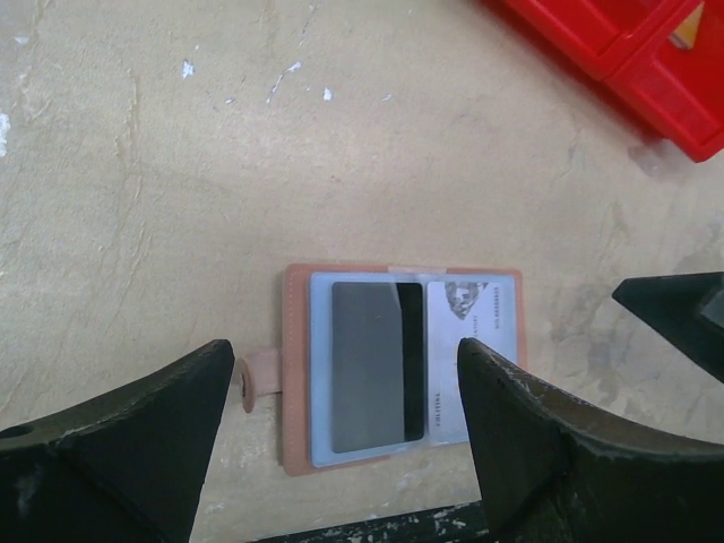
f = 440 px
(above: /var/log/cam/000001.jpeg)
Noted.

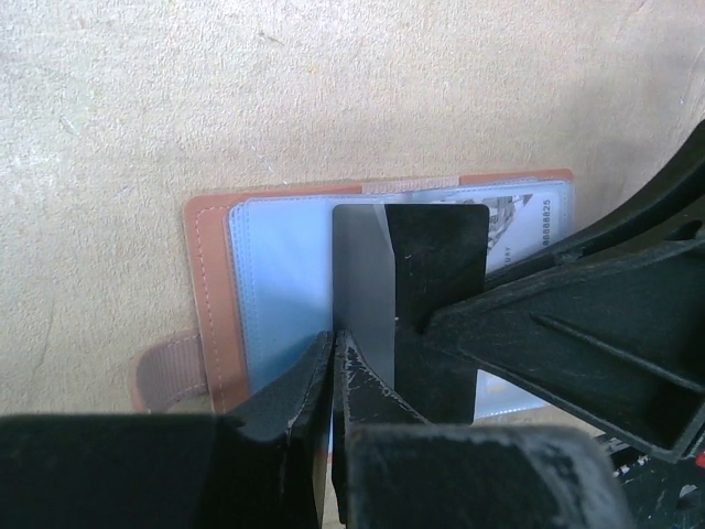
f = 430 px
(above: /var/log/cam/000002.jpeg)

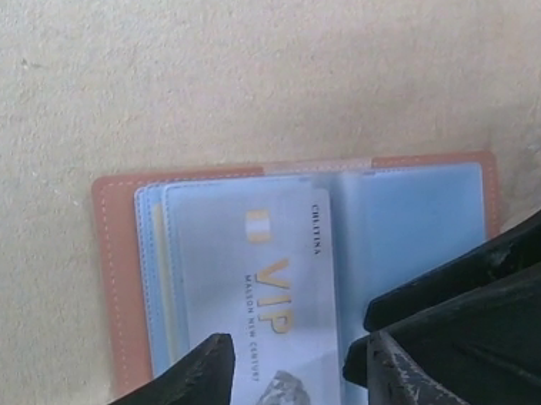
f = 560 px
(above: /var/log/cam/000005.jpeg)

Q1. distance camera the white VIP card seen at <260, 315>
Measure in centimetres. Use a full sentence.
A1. Seen from the camera, the white VIP card seen at <260, 315> lies at a depth of 19.3 centimeters.

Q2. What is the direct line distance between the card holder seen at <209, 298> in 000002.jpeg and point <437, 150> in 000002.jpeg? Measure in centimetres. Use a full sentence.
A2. Measured point to point, the card holder seen at <209, 298> in 000002.jpeg and point <437, 150> in 000002.jpeg are 9.8 centimeters apart.

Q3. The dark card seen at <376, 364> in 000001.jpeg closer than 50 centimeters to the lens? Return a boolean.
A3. true

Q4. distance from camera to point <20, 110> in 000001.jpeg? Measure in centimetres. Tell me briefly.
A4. Point <20, 110> in 000001.jpeg sits 18.0 centimeters from the camera.

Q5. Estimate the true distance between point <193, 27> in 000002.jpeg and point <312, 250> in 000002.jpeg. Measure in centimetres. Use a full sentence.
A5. Measured in 3D, the distance from point <193, 27> in 000002.jpeg to point <312, 250> in 000002.jpeg is 7.4 centimeters.

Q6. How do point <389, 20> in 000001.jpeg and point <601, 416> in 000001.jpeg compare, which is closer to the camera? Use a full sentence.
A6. Comparing point <389, 20> in 000001.jpeg and point <601, 416> in 000001.jpeg, the smaller distance from the camera belongs to point <601, 416> in 000001.jpeg.

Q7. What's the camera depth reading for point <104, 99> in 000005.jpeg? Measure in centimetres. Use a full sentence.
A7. The distance between the lens and point <104, 99> in 000005.jpeg is 19.1 centimeters.

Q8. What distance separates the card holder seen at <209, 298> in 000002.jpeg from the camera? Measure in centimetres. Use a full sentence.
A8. Looking through the camera, the card holder seen at <209, 298> in 000002.jpeg is about 13.6 centimeters away.

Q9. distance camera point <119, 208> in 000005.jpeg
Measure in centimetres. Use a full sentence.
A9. The distance between the lens and point <119, 208> in 000005.jpeg is 19.2 centimeters.

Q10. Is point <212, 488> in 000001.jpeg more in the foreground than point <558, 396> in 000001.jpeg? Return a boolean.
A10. false

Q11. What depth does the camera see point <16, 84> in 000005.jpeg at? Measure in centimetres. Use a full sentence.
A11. From where the picture was taken, point <16, 84> in 000005.jpeg is about 18.4 centimeters away.

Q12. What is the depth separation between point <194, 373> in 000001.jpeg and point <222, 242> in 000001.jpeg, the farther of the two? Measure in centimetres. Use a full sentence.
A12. Compared with point <194, 373> in 000001.jpeg, point <222, 242> in 000001.jpeg is farther from the lens by 9.9 centimeters.

